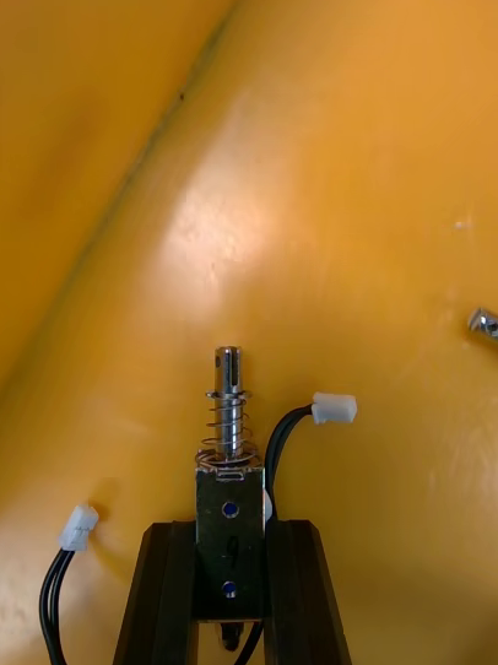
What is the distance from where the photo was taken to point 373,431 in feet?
0.364

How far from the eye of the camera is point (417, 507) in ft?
0.368

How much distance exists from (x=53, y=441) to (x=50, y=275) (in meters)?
0.038

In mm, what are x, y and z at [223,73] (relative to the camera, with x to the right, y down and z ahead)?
(-6, -59, 106)

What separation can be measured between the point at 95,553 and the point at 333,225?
93 millimetres

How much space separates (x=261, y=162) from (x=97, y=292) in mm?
48

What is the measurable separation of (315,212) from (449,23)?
52 mm

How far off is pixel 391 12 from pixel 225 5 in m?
0.038

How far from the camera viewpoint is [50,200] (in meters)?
0.085

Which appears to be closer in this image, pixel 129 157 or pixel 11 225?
pixel 11 225

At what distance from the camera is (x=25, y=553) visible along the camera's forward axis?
0.368ft

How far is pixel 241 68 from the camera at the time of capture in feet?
0.348

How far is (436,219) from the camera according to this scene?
0.108 m

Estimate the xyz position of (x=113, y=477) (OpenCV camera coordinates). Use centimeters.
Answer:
(-3.1, 3.3, 11.1)

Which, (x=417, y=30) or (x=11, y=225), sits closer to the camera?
(x=11, y=225)

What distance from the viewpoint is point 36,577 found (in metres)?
0.113

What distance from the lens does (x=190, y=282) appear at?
0.109m

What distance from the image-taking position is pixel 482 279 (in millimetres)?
109

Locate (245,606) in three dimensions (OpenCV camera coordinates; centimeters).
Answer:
(-0.1, 5.4, 9.7)

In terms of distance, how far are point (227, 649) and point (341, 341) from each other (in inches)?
2.87
